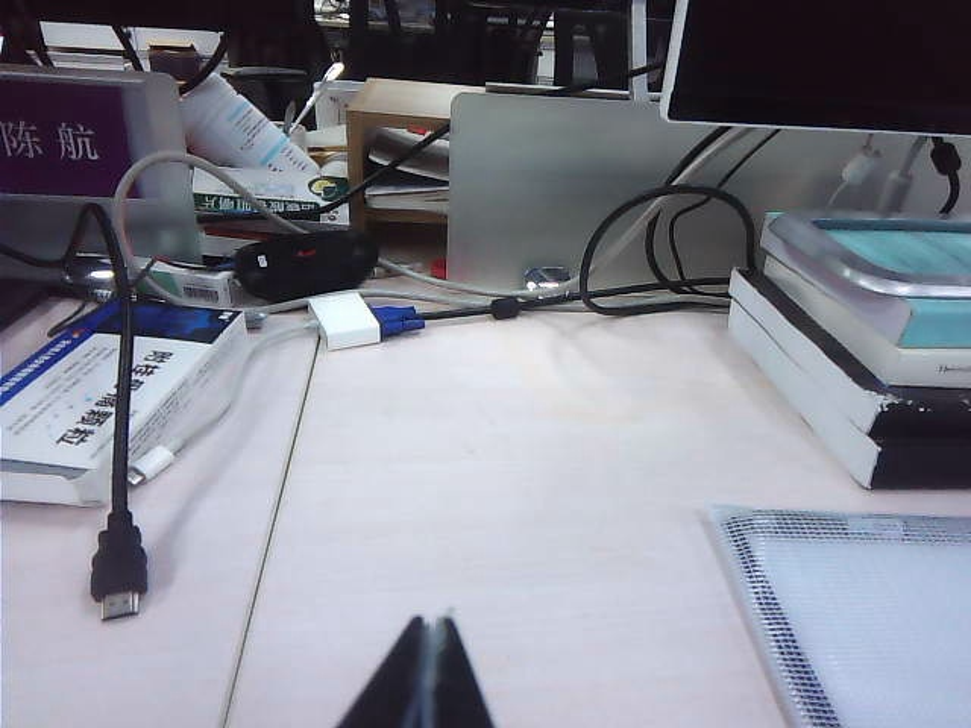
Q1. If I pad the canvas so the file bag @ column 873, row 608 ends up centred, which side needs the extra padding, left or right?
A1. right

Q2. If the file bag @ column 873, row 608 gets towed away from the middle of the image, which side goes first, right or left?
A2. right

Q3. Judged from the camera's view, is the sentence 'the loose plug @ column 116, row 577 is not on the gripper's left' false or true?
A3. false

